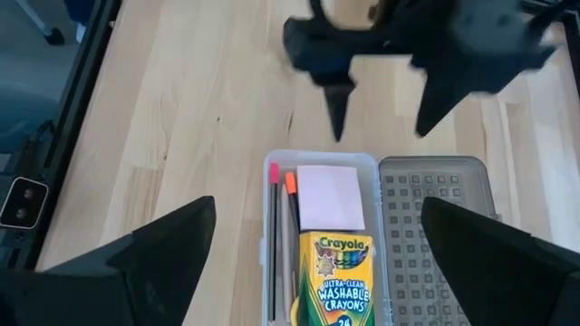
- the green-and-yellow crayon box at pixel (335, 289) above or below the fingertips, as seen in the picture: below
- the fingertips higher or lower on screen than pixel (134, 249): higher
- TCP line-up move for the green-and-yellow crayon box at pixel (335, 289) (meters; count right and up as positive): [0.03, -0.15]
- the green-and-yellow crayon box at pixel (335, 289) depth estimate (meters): 0.27
